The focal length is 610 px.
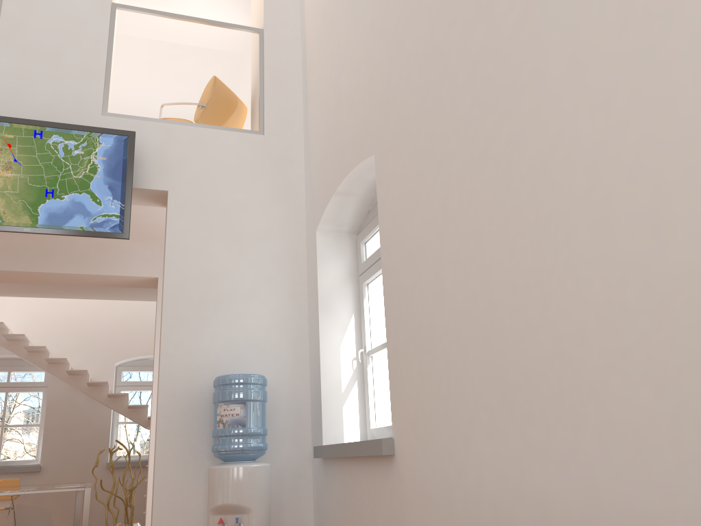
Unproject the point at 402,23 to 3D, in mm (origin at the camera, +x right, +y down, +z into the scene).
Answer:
(284, -1298, 3293)

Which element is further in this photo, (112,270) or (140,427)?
(140,427)

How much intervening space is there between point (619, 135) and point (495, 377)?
970mm

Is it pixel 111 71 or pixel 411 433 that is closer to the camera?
pixel 411 433

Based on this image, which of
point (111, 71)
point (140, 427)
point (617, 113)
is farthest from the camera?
point (140, 427)

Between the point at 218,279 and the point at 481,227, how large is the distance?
2.81 metres

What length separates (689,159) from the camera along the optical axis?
1481 millimetres

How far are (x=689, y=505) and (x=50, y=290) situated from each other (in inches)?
352

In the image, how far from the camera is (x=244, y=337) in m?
4.65

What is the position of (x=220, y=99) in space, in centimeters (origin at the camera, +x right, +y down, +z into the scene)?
(-112, -141, 523)

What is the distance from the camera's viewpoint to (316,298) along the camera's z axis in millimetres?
4661

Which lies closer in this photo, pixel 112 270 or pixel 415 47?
pixel 415 47

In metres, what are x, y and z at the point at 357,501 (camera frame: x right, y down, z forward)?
(0.04, 1.40, 3.57)

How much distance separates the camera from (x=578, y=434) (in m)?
1.80

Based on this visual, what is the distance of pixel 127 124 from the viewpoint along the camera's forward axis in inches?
192

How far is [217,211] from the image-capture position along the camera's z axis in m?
4.89

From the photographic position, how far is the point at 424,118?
2966mm

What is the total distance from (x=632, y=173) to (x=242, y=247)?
11.8ft

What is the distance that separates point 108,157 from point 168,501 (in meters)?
2.51

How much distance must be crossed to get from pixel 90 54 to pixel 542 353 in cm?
451

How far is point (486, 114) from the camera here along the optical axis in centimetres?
241

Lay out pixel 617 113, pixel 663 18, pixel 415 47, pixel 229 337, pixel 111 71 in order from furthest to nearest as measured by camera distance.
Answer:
pixel 111 71 > pixel 229 337 > pixel 415 47 > pixel 617 113 > pixel 663 18

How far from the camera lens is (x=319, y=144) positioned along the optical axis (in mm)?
4832
